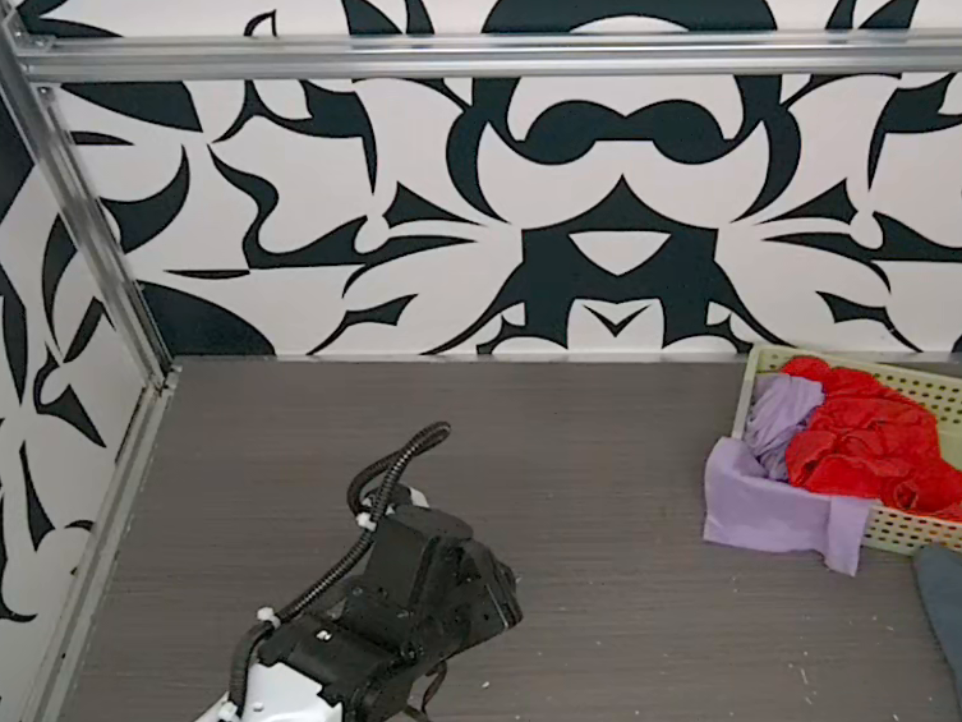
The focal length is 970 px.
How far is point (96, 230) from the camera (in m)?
1.10
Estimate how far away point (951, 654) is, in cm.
95.4
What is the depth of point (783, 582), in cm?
103.5
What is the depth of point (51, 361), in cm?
105.6
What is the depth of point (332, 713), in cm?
56.1
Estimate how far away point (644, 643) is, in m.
0.98
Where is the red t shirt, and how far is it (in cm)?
(870, 440), 102.4 cm
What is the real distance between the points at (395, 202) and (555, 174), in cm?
18.7
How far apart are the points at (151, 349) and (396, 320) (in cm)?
31.2
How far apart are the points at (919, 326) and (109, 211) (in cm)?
99.4
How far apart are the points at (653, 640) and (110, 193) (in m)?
0.78
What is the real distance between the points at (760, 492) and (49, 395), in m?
0.77
